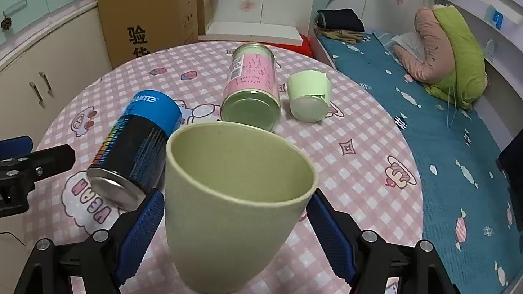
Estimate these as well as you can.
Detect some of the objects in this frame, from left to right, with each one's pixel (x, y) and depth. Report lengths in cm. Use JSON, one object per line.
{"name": "black and blue can", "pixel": [129, 163], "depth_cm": 16.1}
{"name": "pink can", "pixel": [251, 96], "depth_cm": 22.4}
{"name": "folded dark cloth", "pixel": [345, 19], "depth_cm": 119.8}

